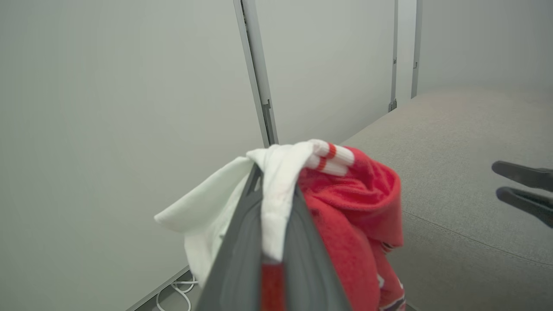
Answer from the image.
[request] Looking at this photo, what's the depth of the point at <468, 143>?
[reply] 513mm.
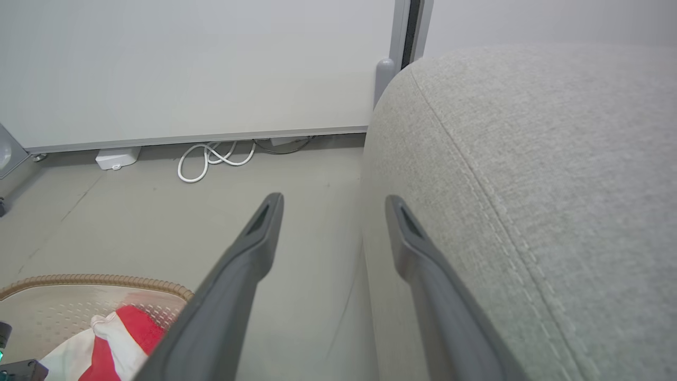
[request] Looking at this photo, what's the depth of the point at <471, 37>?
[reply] 529mm.
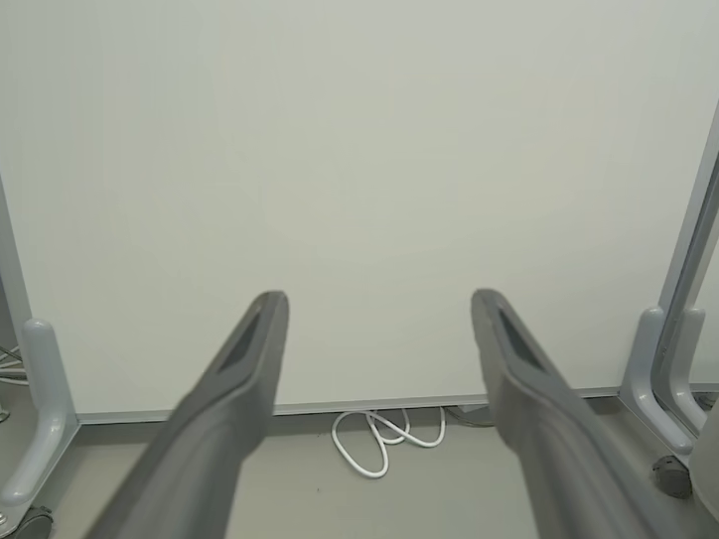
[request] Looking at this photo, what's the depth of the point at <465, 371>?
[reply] 803mm.
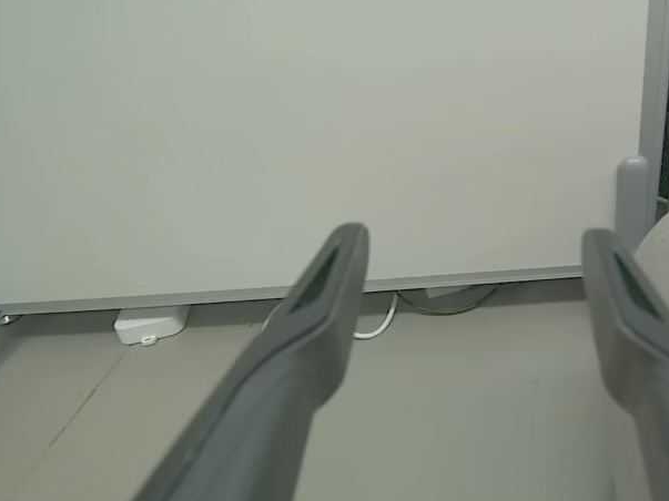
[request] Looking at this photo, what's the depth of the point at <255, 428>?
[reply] 73mm.
